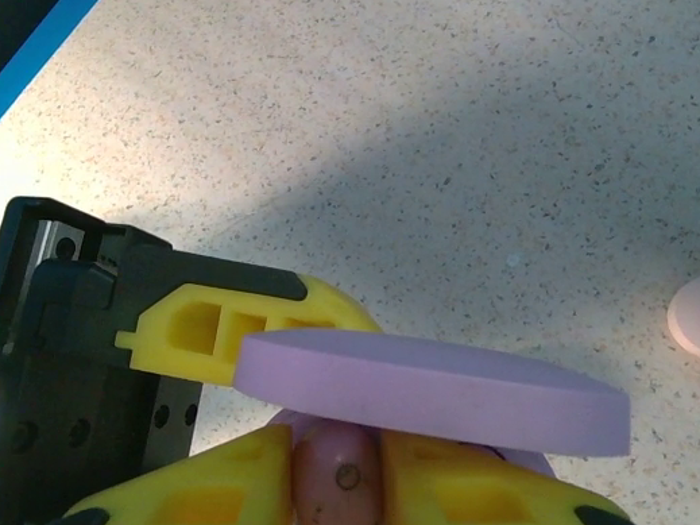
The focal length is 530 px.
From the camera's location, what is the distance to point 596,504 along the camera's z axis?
65 millimetres

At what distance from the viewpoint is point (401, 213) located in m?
0.334

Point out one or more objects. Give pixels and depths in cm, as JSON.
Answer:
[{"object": "small pink earbud", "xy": [336, 475], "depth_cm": 8.4}, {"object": "lid", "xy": [436, 390], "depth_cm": 6.4}]

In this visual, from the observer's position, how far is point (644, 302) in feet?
0.913

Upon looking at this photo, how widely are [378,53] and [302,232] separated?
0.454 feet

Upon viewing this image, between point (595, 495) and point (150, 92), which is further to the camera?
point (150, 92)

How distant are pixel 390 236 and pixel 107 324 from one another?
0.240m

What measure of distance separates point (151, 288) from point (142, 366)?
16mm

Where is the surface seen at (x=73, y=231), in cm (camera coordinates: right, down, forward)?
(-6.7, -0.8, 12.5)

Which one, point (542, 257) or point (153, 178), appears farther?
point (153, 178)

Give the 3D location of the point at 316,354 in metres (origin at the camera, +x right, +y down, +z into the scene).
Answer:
(-0.004, 0.012, 0.067)

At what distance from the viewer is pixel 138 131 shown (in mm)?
427

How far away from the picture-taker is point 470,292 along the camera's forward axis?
1.012 ft

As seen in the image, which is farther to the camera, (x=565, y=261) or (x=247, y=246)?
(x=247, y=246)

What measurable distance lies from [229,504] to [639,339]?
0.262 metres

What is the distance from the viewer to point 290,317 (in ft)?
0.354

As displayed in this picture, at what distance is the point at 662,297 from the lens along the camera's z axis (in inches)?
10.87

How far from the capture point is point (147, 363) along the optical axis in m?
0.105
